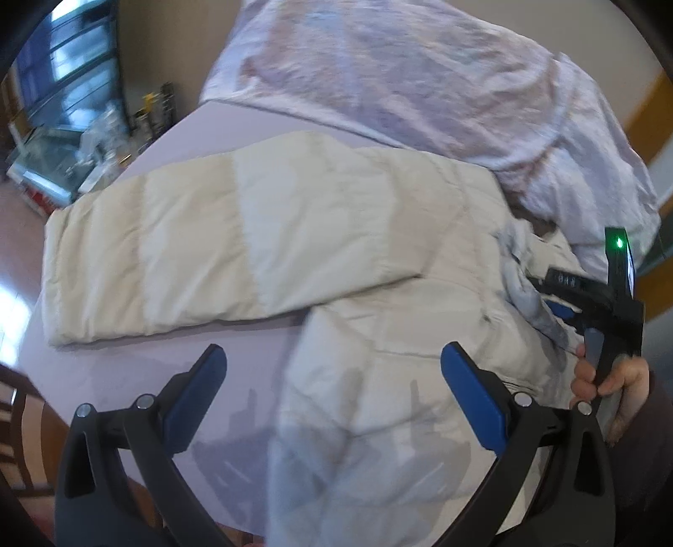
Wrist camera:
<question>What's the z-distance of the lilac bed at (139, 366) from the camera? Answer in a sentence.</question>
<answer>Its depth is about 14.9 centimetres.</answer>
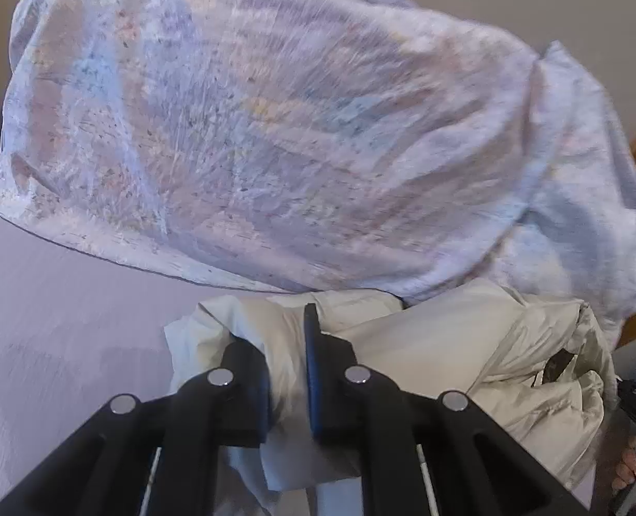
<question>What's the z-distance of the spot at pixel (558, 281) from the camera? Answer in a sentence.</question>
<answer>Its depth is about 34.3 centimetres.</answer>
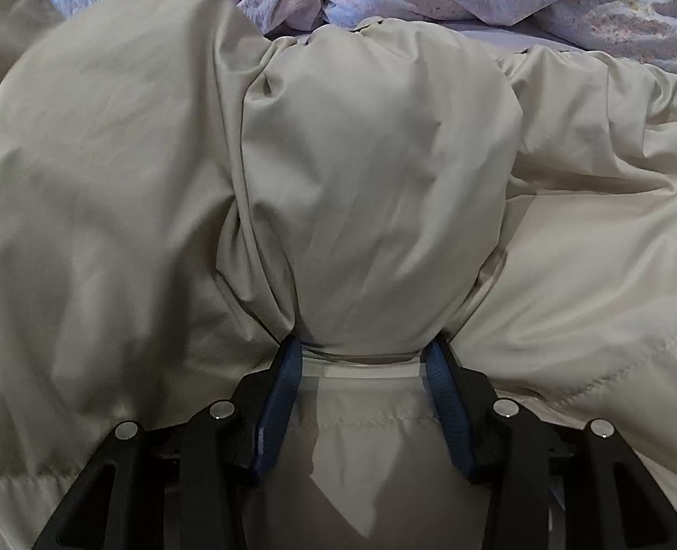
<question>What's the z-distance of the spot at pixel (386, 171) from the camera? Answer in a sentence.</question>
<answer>Its depth is about 8.4 centimetres.</answer>
